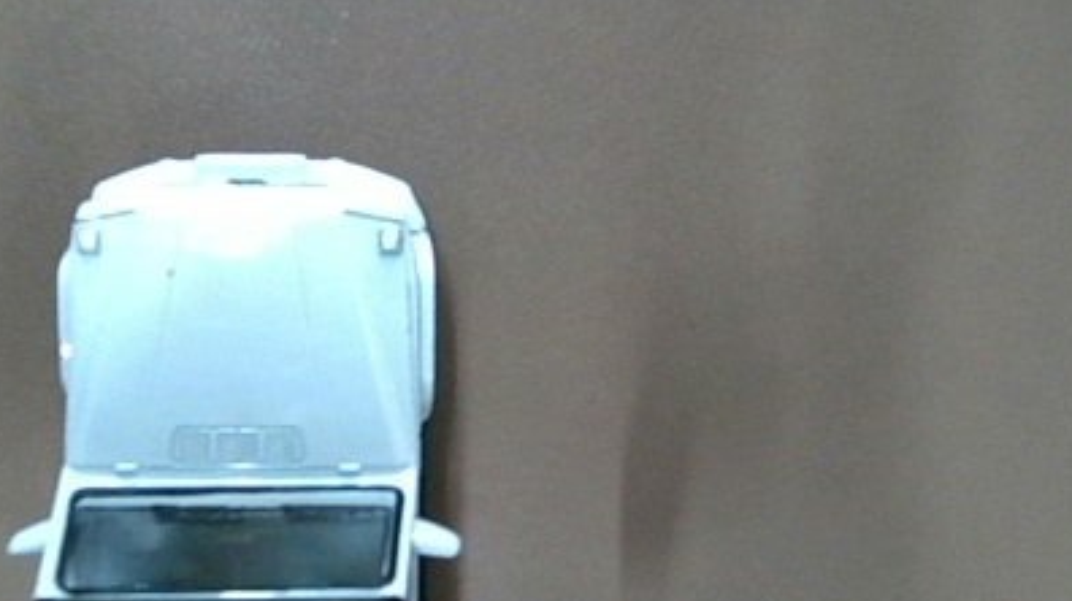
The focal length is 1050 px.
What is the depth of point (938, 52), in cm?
16.2
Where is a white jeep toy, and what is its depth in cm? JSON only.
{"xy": [250, 540], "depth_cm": 12.9}
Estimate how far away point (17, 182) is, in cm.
16.1
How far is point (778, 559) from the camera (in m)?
0.172
